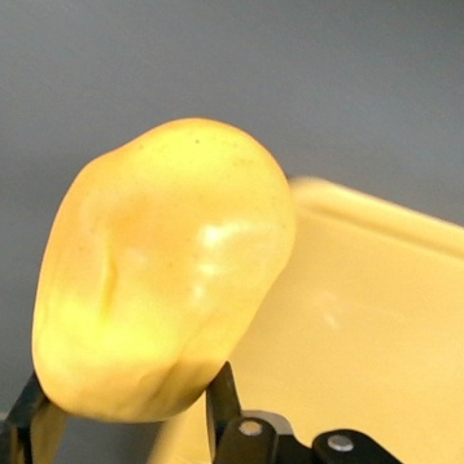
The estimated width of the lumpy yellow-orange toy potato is 5.6 cm.
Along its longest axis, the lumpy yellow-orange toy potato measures 8.4 cm.
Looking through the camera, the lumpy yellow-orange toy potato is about 11.5 cm away.
